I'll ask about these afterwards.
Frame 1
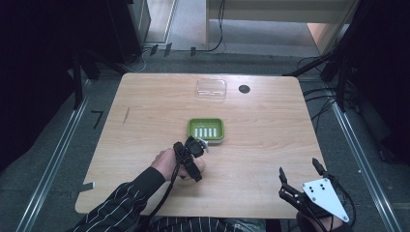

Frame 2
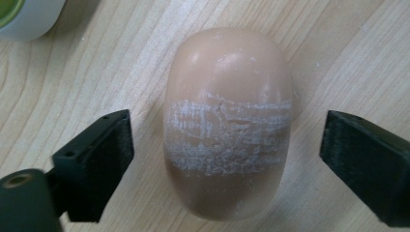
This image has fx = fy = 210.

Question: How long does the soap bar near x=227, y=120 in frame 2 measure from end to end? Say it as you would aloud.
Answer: eight centimetres

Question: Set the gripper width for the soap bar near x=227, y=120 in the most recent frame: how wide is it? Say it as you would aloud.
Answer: five centimetres

